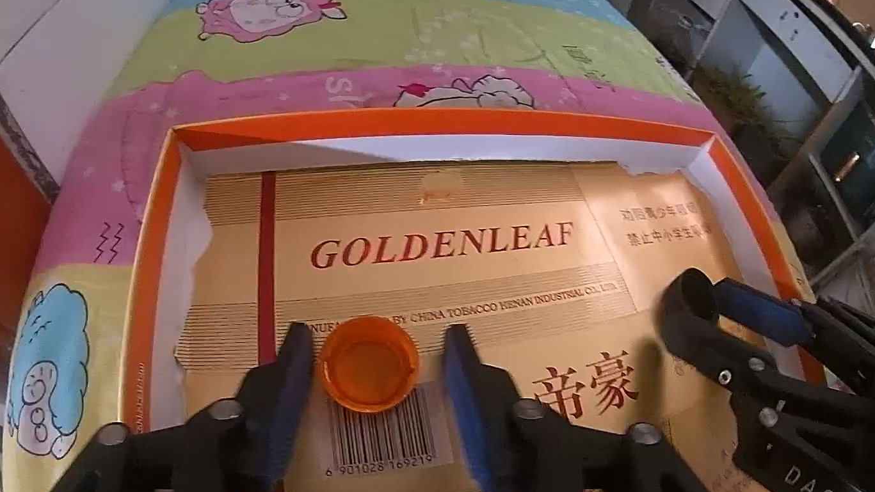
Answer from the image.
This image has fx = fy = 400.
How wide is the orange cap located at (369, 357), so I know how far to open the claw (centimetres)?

3.0 centimetres

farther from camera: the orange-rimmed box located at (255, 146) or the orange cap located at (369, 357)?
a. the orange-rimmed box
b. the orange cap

a. the orange-rimmed box

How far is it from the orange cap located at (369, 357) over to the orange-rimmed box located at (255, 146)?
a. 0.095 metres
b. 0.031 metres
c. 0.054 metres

a. 0.095 metres

